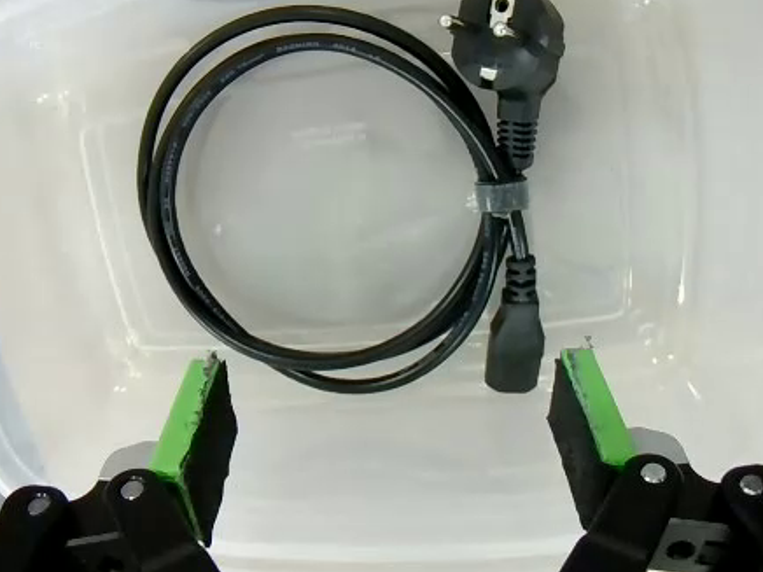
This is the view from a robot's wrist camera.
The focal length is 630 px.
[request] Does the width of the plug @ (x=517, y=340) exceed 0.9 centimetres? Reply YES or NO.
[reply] YES
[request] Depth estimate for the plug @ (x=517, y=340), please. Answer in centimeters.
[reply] 24.7 centimetres
